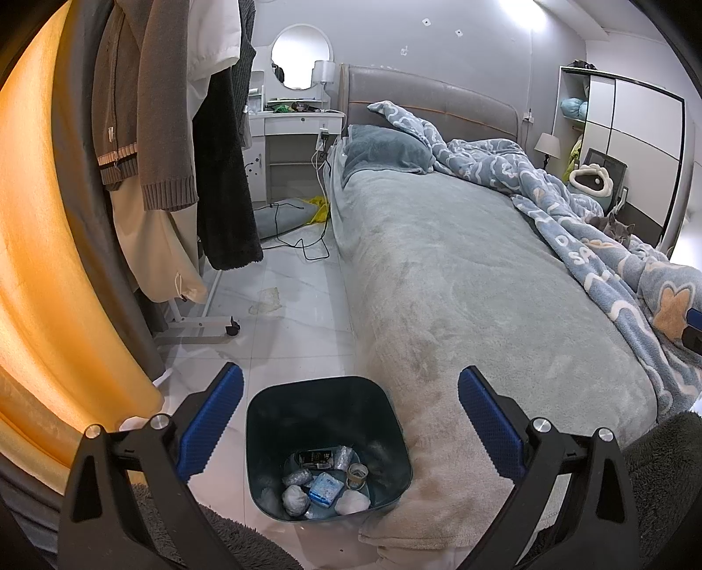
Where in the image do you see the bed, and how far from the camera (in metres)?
[461,285], 0.383 metres

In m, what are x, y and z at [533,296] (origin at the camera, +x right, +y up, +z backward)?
(0.298, -0.010, -0.364)

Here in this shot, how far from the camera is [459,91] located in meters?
1.50

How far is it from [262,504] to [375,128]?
1.53 metres

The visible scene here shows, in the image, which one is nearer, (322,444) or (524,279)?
(524,279)

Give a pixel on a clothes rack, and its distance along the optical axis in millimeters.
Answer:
(197, 321), 790 millimeters

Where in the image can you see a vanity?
(303,127)

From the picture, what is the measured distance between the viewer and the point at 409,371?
35.5 cm

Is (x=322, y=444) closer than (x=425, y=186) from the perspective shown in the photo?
Yes

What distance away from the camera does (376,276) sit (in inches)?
21.74

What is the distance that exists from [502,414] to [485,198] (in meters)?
0.97

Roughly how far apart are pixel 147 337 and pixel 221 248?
1.084 ft

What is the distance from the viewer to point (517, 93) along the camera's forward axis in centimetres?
155.4

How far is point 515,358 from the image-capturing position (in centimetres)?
26.2

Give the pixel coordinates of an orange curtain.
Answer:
(40, 263)

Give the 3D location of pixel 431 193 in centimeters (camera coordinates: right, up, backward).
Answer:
(25.8, 30.5, -78.1)

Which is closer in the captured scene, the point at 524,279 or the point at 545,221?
the point at 524,279

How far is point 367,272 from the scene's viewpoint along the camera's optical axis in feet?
1.99

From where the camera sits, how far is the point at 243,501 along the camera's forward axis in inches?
17.10

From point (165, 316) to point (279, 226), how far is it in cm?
82.7

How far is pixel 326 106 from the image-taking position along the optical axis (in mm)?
1546

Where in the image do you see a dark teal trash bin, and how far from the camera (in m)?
[263,421], 0.392 m
